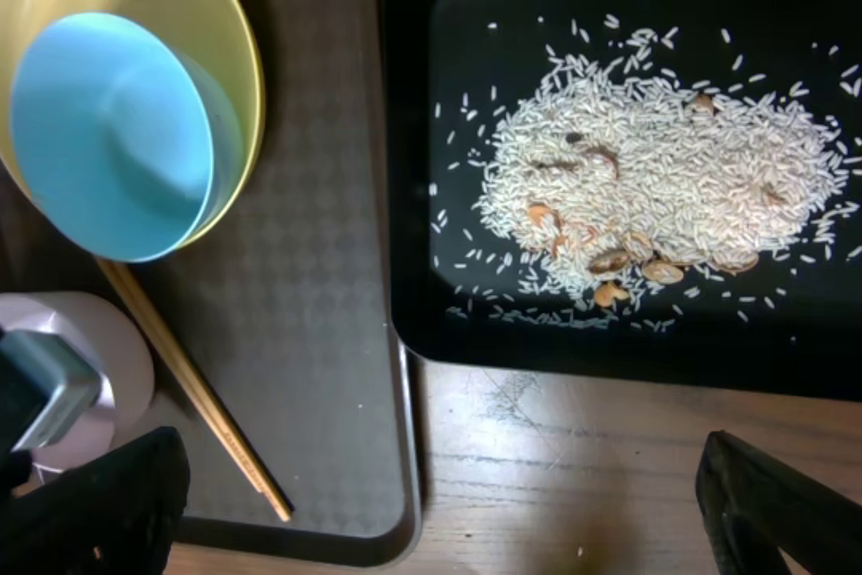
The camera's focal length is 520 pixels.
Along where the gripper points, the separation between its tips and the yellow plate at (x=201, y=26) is 23.2 centimetres.
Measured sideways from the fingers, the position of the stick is 20.5 centimetres left.
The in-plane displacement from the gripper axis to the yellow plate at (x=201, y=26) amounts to 12.5 centimetres left and 8.3 centimetres up.
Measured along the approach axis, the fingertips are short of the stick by 23.0 centimetres.
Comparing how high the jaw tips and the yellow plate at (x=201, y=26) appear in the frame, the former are lower.
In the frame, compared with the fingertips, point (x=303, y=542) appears lower.
